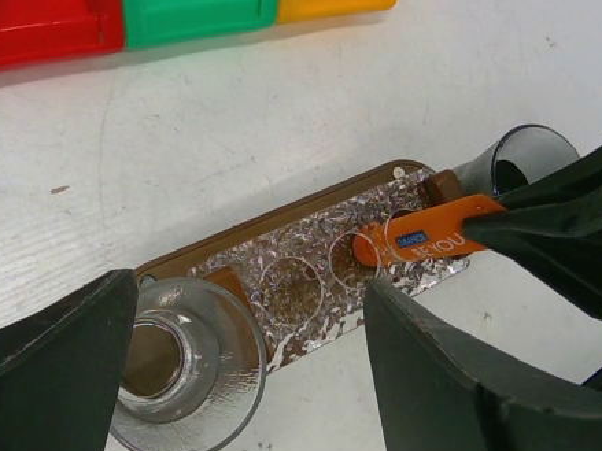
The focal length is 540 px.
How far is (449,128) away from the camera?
1.695 ft

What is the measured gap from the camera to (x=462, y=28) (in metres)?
0.546

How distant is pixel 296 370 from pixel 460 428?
0.347 metres

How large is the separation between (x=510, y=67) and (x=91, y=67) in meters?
0.412

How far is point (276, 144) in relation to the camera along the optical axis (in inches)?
17.23

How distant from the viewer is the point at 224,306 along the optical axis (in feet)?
0.896

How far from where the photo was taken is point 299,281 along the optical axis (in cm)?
32.4

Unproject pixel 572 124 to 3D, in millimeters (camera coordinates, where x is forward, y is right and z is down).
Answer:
(589, 288, -108)

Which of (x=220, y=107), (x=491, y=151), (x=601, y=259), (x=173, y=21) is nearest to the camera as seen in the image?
(x=601, y=259)

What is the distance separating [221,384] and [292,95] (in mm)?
259

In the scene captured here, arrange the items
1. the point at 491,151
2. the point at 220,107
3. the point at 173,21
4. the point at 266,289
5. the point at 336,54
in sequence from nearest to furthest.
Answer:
the point at 266,289, the point at 491,151, the point at 173,21, the point at 220,107, the point at 336,54

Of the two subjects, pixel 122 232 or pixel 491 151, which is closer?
pixel 491 151

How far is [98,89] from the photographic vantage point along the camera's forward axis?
1.261ft

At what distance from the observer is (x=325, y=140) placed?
458 millimetres

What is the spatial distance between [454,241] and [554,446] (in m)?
0.261

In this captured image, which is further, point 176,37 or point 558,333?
point 558,333

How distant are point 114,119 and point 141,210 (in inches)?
2.74

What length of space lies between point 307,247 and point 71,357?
0.235 meters

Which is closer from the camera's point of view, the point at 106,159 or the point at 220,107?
the point at 106,159

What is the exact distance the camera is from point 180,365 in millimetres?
307

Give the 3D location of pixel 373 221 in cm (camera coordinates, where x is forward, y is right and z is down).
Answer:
(35.3, 4.6, -0.3)

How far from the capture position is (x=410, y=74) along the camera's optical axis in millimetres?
508

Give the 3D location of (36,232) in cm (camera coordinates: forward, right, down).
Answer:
(35.1, -17.8, 0.5)
